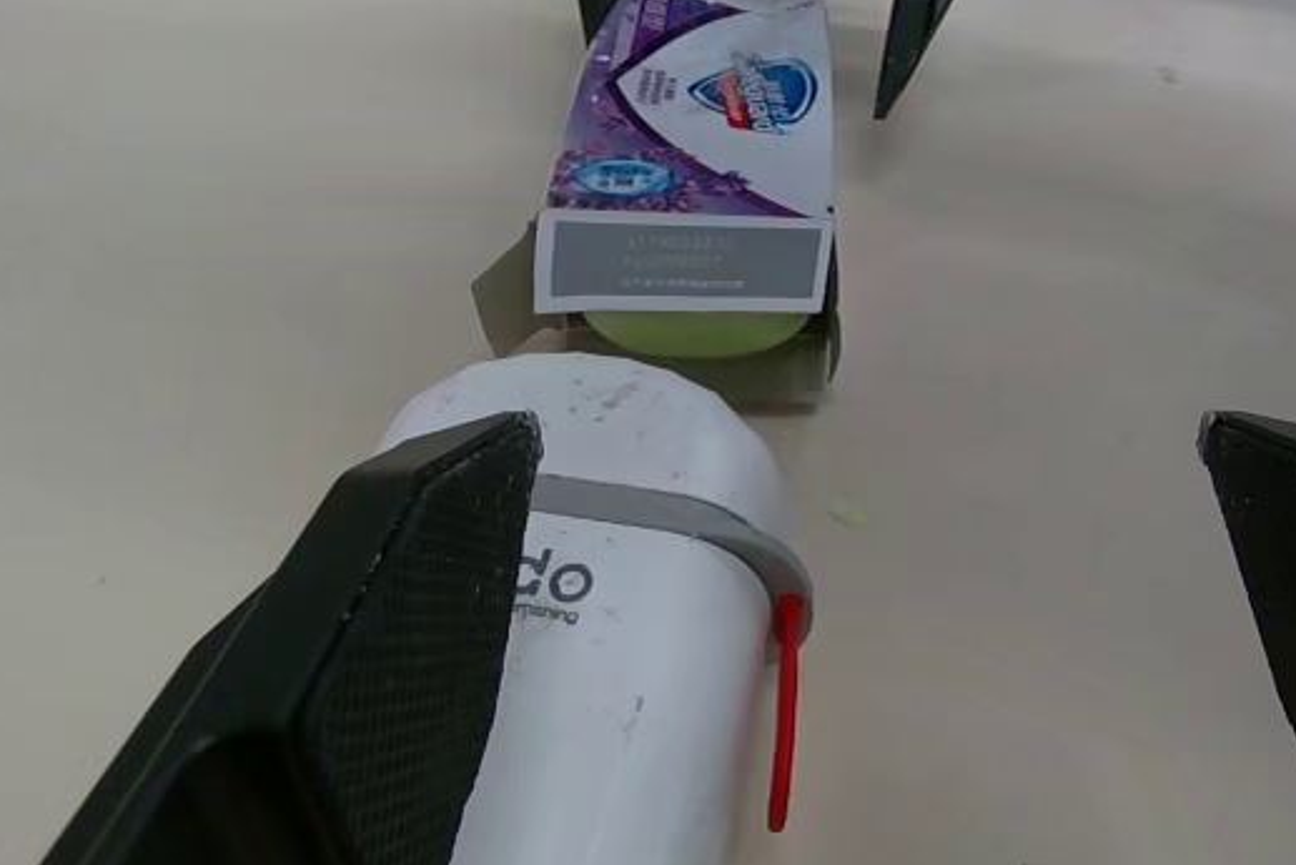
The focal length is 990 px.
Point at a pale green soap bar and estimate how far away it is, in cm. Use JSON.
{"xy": [698, 322], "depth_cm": 20.3}
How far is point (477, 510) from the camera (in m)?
0.086
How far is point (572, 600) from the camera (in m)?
0.135
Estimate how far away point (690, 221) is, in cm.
20.1
